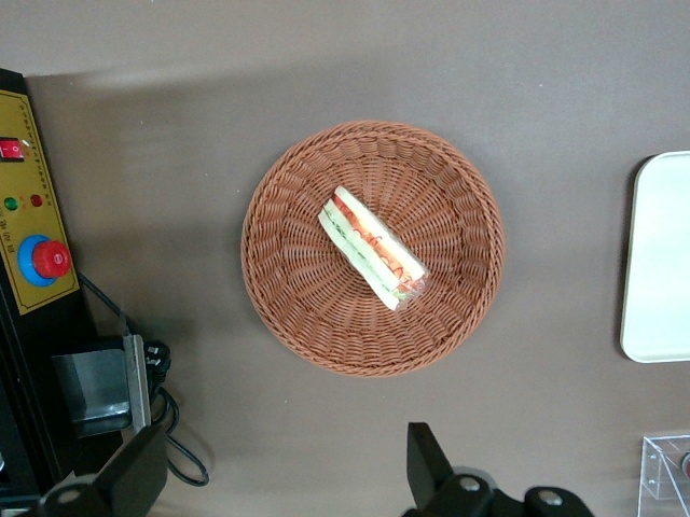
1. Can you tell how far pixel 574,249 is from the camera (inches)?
Close to 20.3 inches.
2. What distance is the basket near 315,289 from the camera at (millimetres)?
Maybe 523 millimetres.
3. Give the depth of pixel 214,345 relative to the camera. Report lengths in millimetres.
About 561 millimetres.
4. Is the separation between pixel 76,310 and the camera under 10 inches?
no
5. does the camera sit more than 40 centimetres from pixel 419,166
yes
